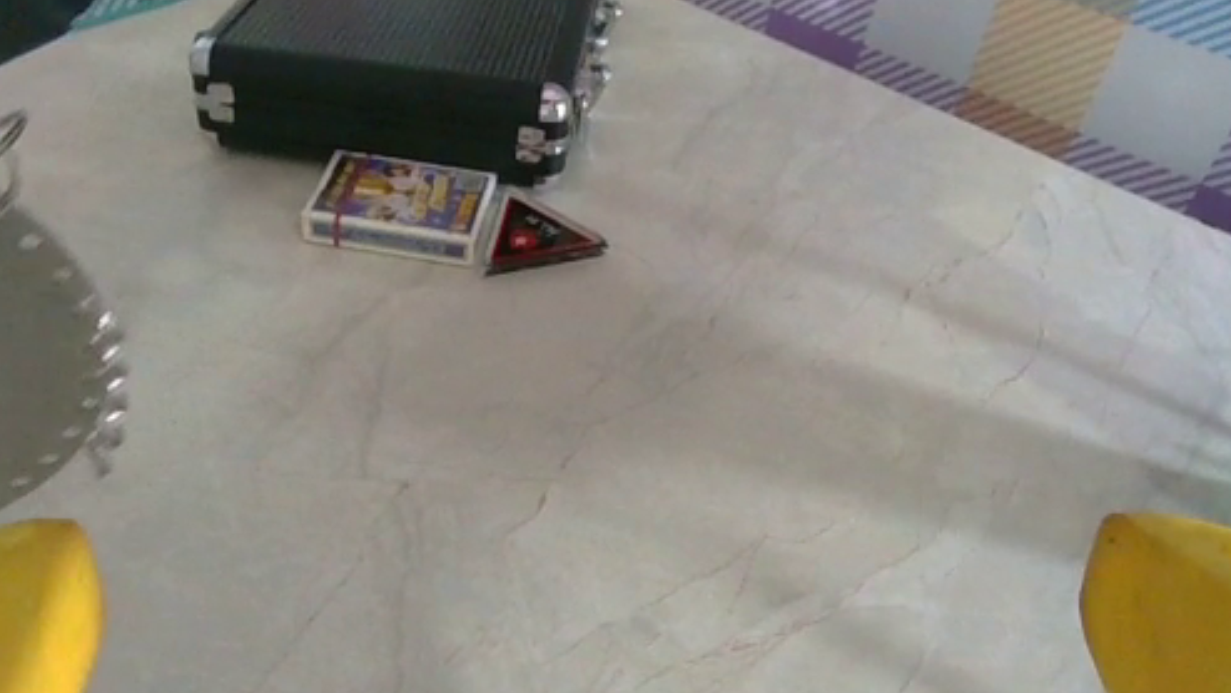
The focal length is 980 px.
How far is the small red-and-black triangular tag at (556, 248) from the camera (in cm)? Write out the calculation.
True size ≈ 5.0 cm
Edge pixels: (496, 232), (590, 257)
Size in the image = sqrt((590 - 496)^2 + (257 - 232)^2) = 97 px
Depth = focal length * true size / size in the image = 980 * 5.0 / 97 = 50.5 cm
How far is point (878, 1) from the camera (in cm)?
78.0
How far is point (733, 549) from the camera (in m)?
0.380
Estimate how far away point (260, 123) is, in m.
0.532
